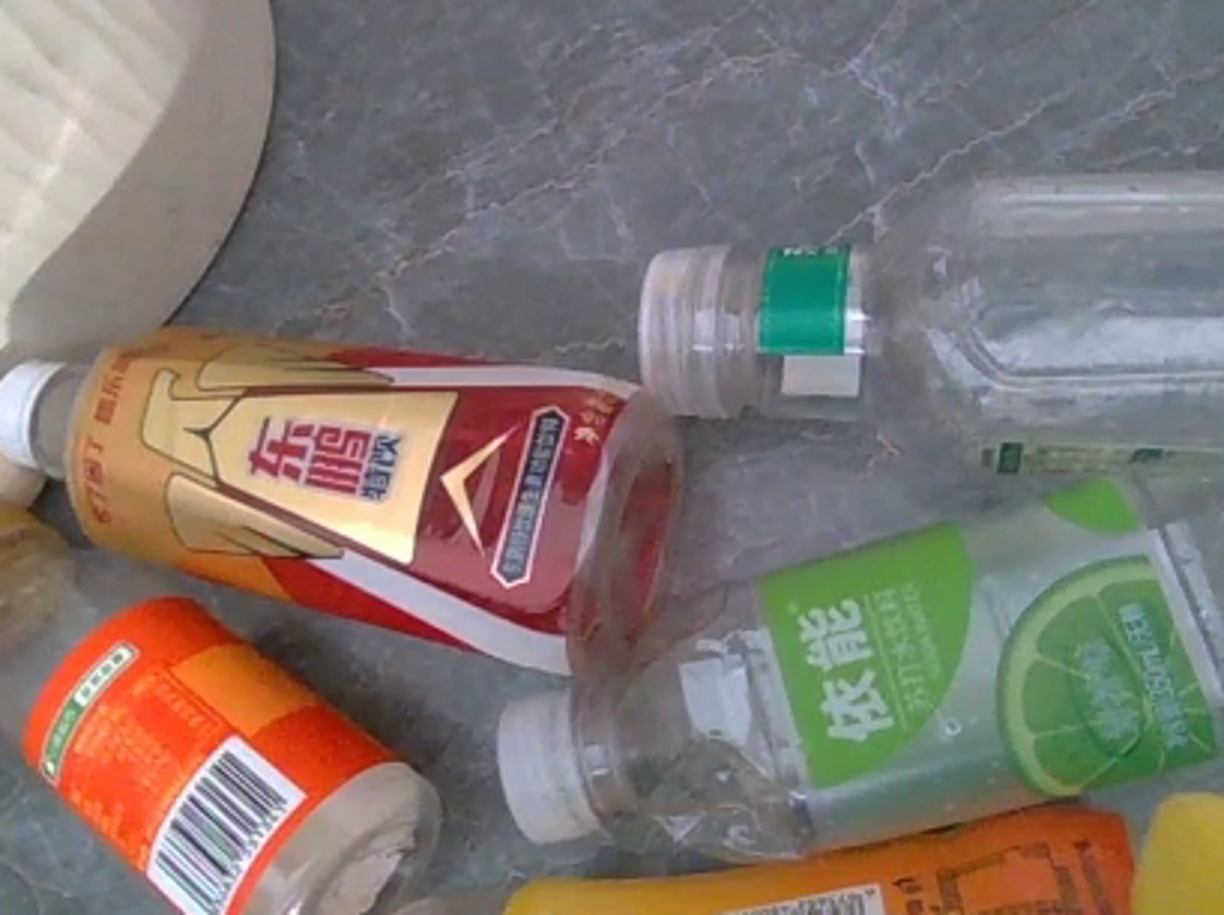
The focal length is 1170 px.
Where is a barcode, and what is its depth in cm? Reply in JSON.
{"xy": [225, 817], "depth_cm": 24.4}
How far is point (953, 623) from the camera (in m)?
0.220
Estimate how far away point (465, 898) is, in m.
0.253
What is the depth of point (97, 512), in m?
0.286
